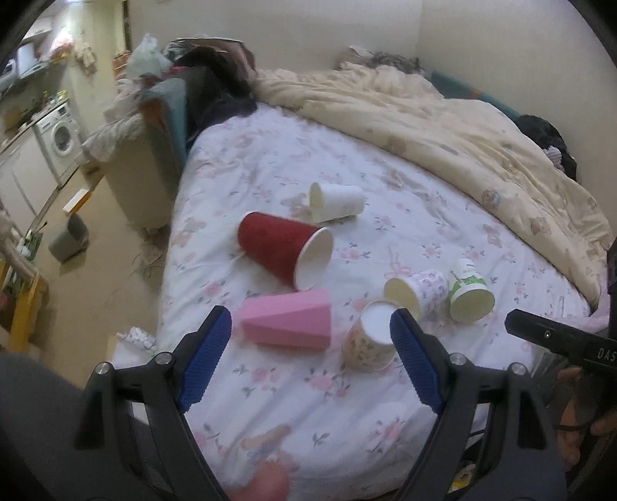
Operator: 0.032 m of clearance, enough for the white cup at x=338, y=200? (yes/no)
Robot: No.
Operator: Which of these is closer to the viewer: the green-print cup at x=469, y=287 or the floral bed sheet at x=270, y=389?
Robot: floral bed sheet
Operator: Give the depth of the white cup at x=338, y=200 relative to the camera. Give it in metres. No need to be exact.
Robot: 0.38
Operator: Along whichever side is longest, how long is the white cup at x=338, y=200? Give it in metres. No need to be exact.
Robot: 0.10
Operator: From where this photo was taken, how far away is the pink-print cup at x=420, y=291? Give it in metres. No need to be exact.
Robot: 0.26
Operator: Give the 3D distance separating the floral bed sheet and the cream patterned cup at x=368, y=339. Give it in metres. No need to be exact.
Robot: 0.12
Operator: I'd like the distance from the camera to the red cup at x=284, y=253. Give it in metres. No need to be exact.
Robot: 0.28
